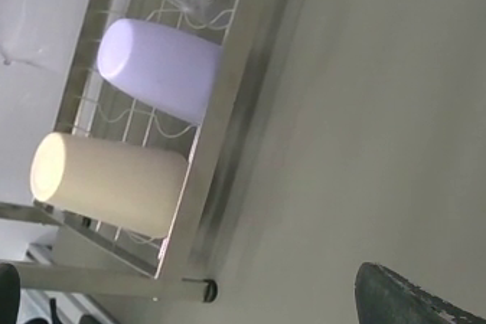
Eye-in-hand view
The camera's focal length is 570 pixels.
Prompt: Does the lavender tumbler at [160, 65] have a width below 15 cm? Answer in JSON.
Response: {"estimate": true}

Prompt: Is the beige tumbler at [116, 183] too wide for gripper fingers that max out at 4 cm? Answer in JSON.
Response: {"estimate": true}

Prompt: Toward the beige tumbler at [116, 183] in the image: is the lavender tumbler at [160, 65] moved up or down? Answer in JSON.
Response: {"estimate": "down"}

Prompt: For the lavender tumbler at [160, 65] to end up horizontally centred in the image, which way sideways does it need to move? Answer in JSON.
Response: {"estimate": "right"}

